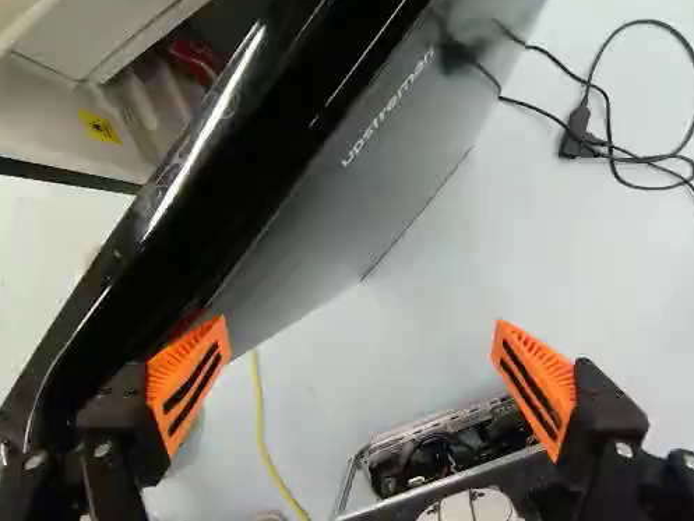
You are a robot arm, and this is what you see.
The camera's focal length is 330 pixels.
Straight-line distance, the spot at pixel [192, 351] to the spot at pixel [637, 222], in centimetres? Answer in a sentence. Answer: As the crow flies, the spot at pixel [192, 351] to the spot at pixel [637, 222] is 101.7 centimetres.
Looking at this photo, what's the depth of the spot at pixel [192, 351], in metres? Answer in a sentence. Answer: The distance from the camera to the spot at pixel [192, 351] is 0.149 metres.
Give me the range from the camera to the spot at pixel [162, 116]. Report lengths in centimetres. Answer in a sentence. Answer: The depth of the spot at pixel [162, 116] is 41.1 centimetres.
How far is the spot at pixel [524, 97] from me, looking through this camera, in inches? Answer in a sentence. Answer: The camera is separated from the spot at pixel [524, 97] by 32.4 inches.
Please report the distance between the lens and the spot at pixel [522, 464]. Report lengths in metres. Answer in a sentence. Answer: In camera coordinates, the spot at pixel [522, 464] has a depth of 0.553 metres.
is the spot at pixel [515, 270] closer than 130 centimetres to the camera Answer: yes
